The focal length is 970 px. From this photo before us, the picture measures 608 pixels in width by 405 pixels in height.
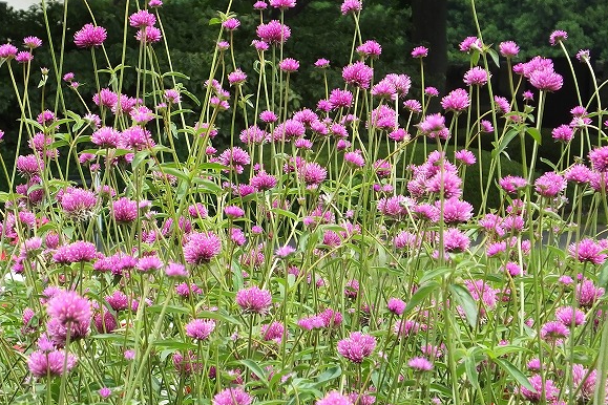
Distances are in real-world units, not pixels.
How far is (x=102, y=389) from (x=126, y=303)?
11.3 inches

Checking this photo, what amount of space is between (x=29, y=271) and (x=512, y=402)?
1240 mm

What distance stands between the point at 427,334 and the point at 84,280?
113 centimetres

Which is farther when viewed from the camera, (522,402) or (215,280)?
(215,280)

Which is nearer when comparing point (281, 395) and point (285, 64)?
point (281, 395)

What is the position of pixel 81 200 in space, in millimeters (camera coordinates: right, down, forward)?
(-577, -4, 2519)

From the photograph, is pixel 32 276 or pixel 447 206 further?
pixel 32 276

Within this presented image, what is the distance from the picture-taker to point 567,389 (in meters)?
2.34

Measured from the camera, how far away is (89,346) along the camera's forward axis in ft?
7.90

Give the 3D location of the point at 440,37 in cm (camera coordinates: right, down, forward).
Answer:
(223, -270, 1580)

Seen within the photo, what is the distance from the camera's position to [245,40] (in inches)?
588

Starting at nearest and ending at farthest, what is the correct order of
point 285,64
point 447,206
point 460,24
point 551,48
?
point 447,206 < point 285,64 < point 551,48 < point 460,24

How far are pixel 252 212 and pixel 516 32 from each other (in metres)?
42.0

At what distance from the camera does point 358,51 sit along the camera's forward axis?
3.43 metres

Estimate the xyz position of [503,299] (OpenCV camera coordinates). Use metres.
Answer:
(0.62, 0.30, 2.98)

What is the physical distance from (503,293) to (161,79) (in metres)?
1.40

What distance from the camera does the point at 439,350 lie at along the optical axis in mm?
2464

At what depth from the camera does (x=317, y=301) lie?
2909mm

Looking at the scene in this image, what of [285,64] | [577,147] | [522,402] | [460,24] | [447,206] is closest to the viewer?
[447,206]

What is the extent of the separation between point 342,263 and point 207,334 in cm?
101

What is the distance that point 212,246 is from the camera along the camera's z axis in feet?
6.80

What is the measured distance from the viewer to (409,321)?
2.42 m

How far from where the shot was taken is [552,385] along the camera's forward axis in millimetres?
2360
